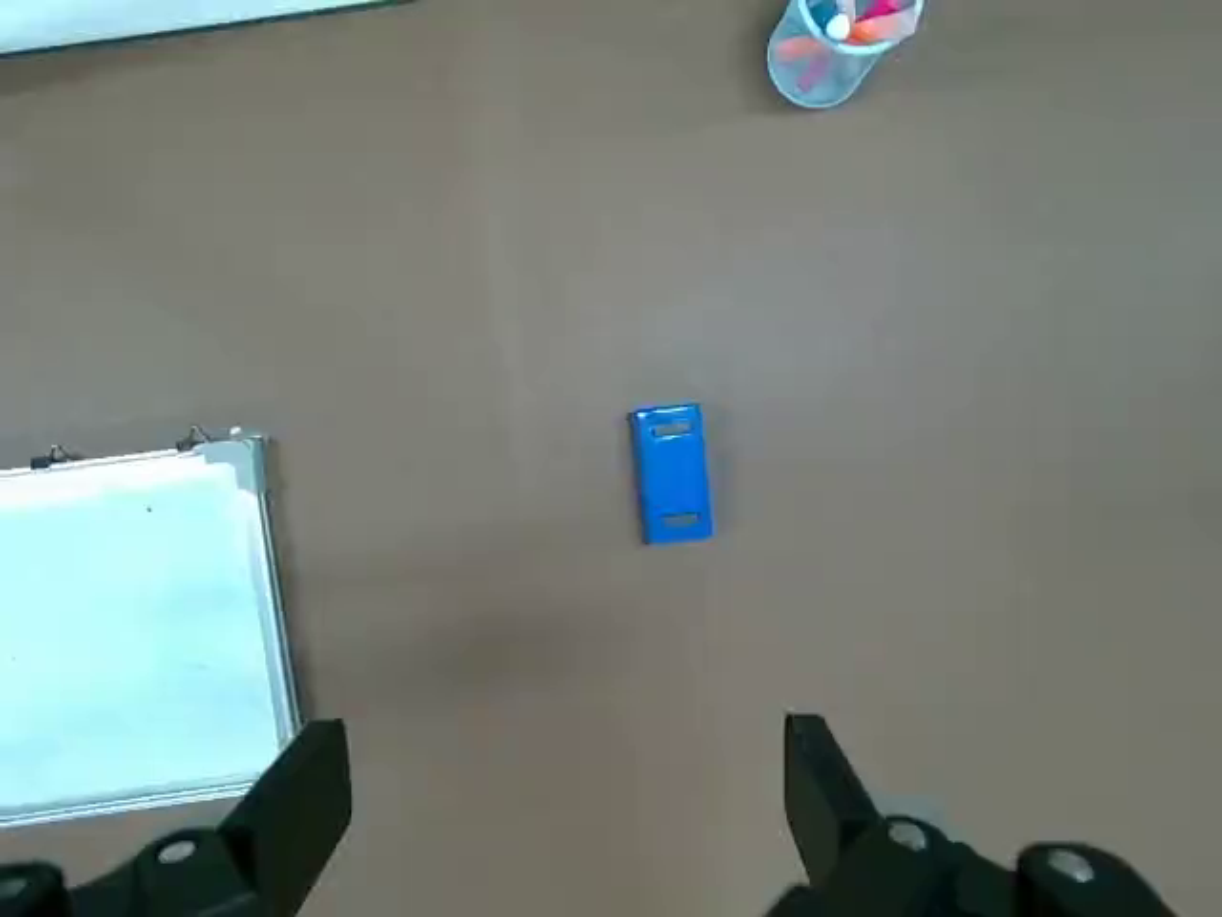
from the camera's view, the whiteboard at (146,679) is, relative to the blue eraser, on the left.
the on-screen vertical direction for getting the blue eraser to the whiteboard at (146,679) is down
